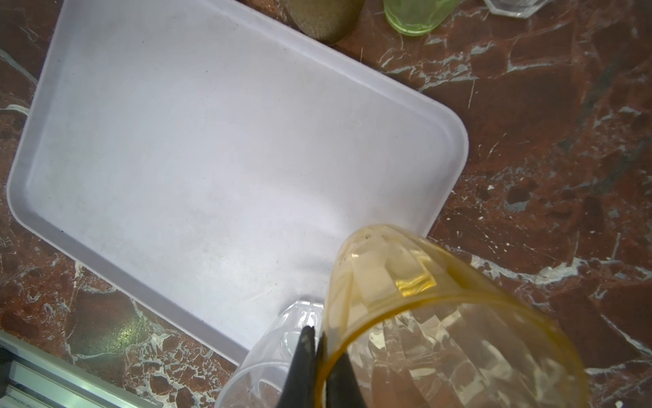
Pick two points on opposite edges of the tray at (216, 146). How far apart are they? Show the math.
Real size ~ 27.2 cm
Opposite edges: (150, 308), (291, 29)
Size in the image = sqrt((291 - 150)**2 + (308 - 29)**2) = 313 px
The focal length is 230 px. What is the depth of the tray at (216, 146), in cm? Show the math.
Depth = focal length * real size / size in the image = 230 * 27.2 / 313 = 20.0 cm
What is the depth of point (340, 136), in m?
0.20
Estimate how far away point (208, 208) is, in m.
0.22
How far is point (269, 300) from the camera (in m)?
0.22
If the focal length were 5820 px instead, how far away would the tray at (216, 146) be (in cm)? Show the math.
Depth = focal length * real size / size in the image = 5820 * 27.2 / 313 = 505.8 cm
